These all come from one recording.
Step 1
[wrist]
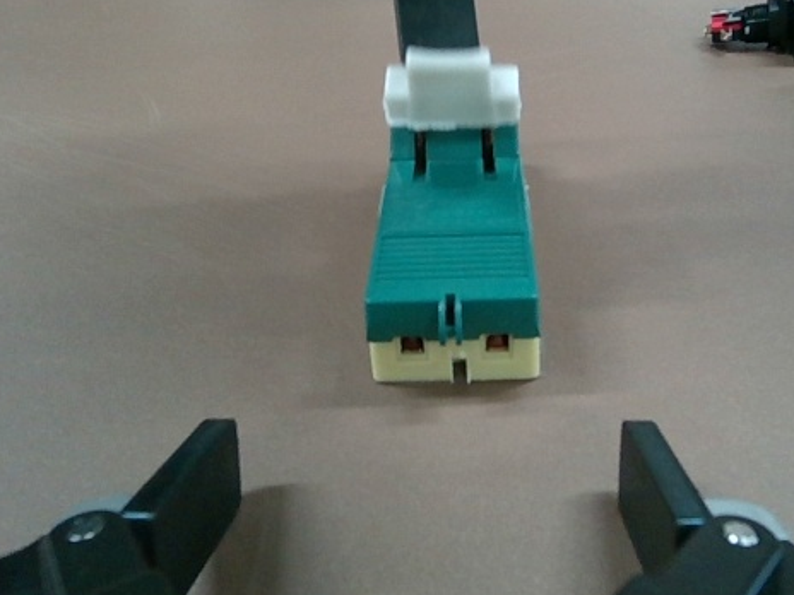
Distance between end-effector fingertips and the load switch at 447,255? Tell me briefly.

The fingertips are 5.2 cm from the load switch at 447,255.

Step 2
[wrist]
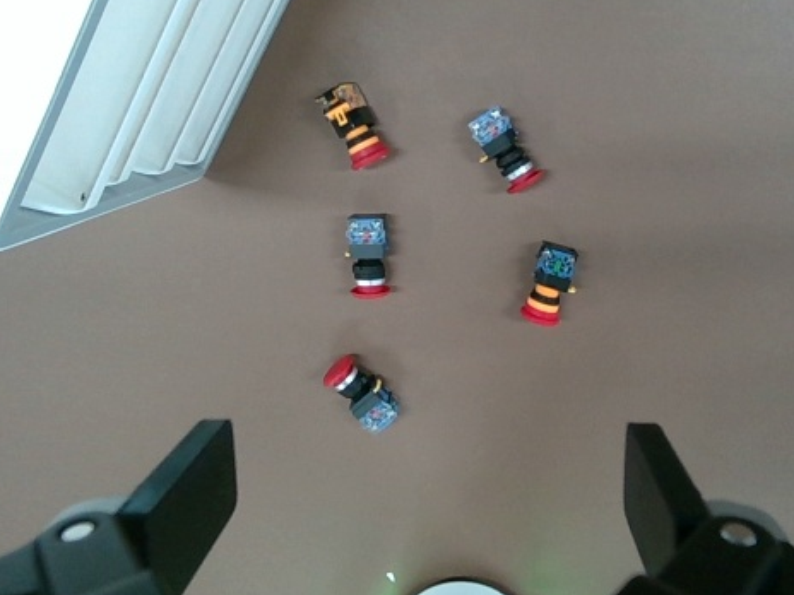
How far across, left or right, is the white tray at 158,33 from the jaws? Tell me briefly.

Probably 18.0 cm to the left.

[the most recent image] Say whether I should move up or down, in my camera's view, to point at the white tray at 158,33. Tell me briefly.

It has to go up to point at the white tray at 158,33.

